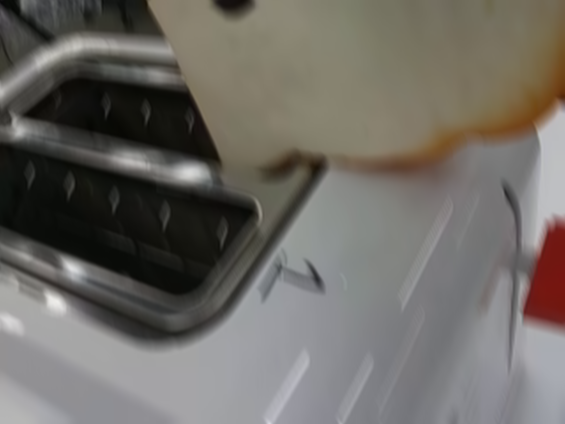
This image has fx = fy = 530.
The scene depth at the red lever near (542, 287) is 16.8 centimeters.
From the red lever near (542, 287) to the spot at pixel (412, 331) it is 6.0 centimeters.
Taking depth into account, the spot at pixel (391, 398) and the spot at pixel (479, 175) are 7.5 centimeters apart.
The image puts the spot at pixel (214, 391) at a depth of 12.1 centimeters.
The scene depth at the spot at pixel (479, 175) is 16.4 centimeters.
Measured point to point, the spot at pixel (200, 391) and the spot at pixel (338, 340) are 3.3 centimeters apart.
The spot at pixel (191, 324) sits 13.5 centimeters from the camera.
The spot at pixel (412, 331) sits 13.3 centimeters from the camera.
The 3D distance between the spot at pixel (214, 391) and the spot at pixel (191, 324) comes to 2.0 centimeters.
